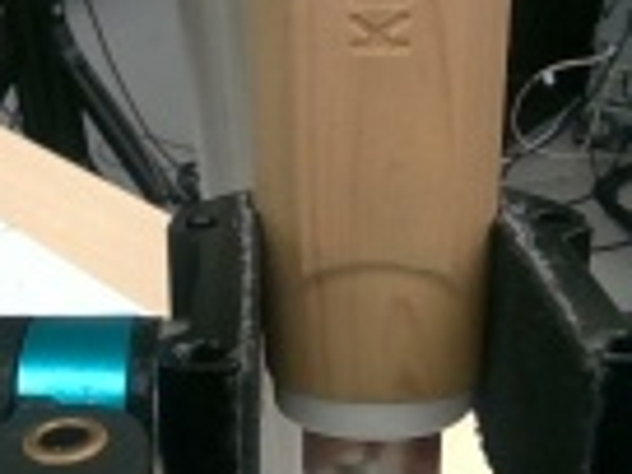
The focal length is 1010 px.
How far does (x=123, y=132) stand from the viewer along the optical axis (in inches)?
63.26

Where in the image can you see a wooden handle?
(374, 34)

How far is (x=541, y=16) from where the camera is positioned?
1727 mm

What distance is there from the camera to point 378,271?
0.10 metres

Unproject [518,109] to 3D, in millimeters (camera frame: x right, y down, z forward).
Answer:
(345, -219, 1759)

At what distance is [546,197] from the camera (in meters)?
1.74

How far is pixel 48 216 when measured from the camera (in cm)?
64.9

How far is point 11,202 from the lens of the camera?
66.3 cm

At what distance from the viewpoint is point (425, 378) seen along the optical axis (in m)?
0.10

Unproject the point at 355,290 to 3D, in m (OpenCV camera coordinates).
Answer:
(0.004, 0.005, 0.097)

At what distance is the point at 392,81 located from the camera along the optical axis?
0.297 ft

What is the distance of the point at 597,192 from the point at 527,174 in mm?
128
